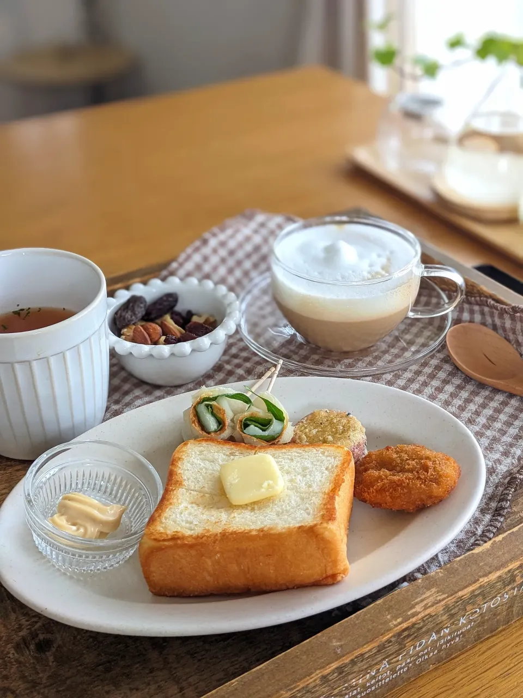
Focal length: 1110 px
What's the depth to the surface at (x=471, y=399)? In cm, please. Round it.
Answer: Looks like 69 cm.
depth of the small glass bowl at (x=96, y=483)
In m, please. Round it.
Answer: Looks like 0.62 m.
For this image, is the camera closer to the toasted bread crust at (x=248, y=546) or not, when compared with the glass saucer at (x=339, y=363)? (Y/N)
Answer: Y
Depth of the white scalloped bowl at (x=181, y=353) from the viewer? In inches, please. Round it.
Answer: I'd say 27 in.
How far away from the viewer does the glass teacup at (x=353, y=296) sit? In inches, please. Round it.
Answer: Close to 28 in.
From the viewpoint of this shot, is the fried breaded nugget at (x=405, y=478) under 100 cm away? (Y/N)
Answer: Y
